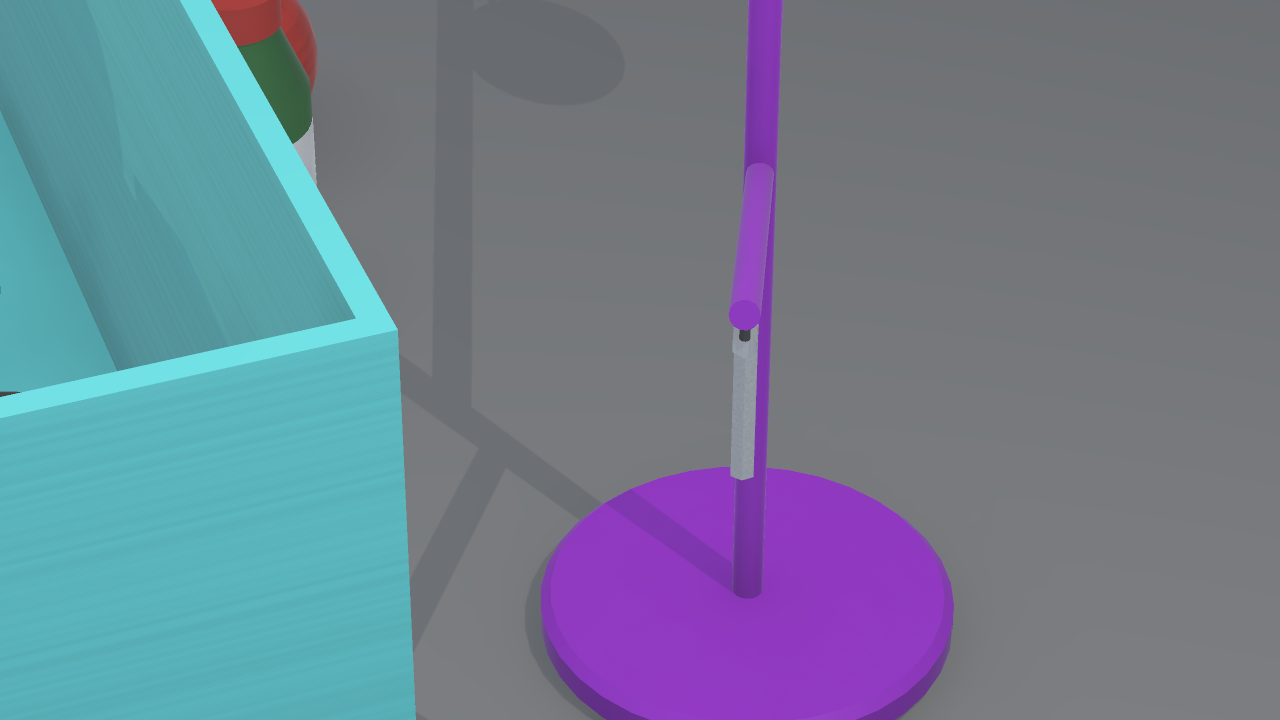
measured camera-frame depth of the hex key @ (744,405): 833 mm
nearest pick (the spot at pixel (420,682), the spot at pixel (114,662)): the spot at pixel (114,662)
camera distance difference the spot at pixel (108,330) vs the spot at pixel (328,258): 325 mm
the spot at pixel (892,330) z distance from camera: 1140 mm
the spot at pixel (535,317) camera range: 1145 mm
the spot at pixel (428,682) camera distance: 999 mm
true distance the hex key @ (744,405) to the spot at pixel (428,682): 205 mm
